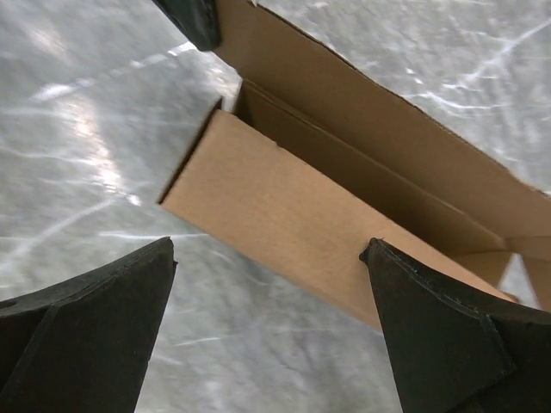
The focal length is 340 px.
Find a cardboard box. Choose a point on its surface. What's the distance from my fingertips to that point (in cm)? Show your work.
Where the fingertips would meet: pixel (269, 246), depth ≈ 14.9 cm
Cardboard box: pixel (320, 200), depth ≈ 14.6 cm
Ahead = object depth − fingertip depth = 14.6 − 14.9 = -0.3 cm
Right of the fingertips ≈ 2.2 cm
Down from the fingertips ≈ -2.0 cm
Straight-line distance = √(ahead² + right² + down²) = √((-0.3)² + 2.2² + (-2.0)²) = 3.0 cm
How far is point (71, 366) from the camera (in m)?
0.08
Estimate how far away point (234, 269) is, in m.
0.24
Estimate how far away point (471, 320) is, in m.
0.07
